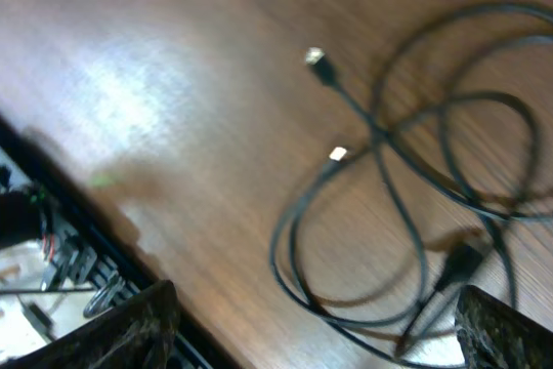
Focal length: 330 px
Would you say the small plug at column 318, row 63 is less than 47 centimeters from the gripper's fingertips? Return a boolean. True
